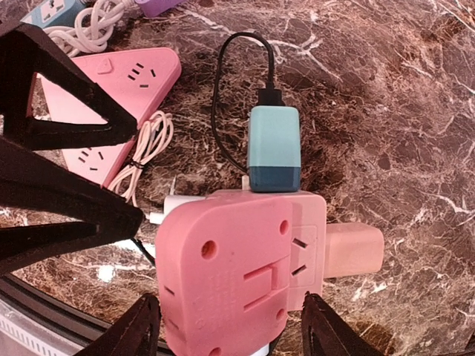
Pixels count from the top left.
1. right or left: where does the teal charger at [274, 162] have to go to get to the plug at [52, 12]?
left
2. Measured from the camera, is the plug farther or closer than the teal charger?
farther
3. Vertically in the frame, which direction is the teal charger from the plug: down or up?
down
